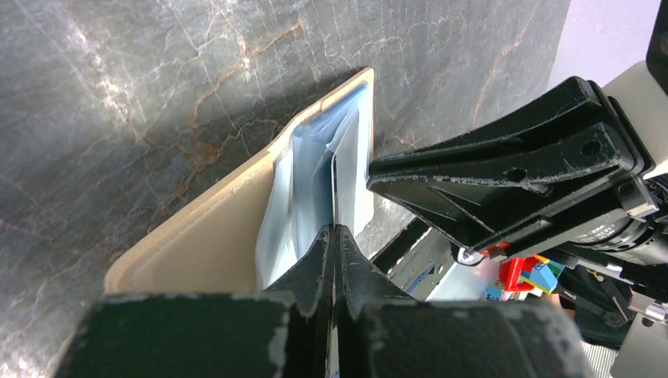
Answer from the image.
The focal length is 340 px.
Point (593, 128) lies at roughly 16 cm from the camera.
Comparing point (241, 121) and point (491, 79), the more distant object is point (491, 79).
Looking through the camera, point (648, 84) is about 17 cm away.
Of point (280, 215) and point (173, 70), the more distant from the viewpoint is point (280, 215).
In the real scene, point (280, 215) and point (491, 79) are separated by 29 cm, point to point.
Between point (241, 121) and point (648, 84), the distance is 19 cm.
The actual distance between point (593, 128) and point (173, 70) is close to 18 cm.
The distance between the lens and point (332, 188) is 15 cm.
